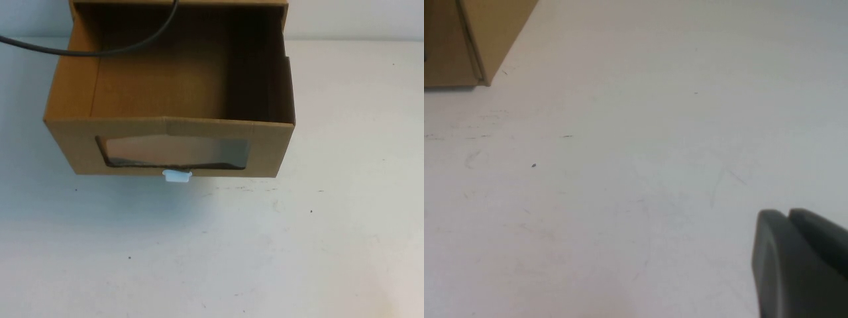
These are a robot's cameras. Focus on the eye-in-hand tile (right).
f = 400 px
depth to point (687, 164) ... 33.6 centimeters
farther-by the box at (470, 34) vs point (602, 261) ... 13.1 centimeters
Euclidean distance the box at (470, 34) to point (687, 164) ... 24.8 centimeters
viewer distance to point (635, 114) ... 39.5 centimeters
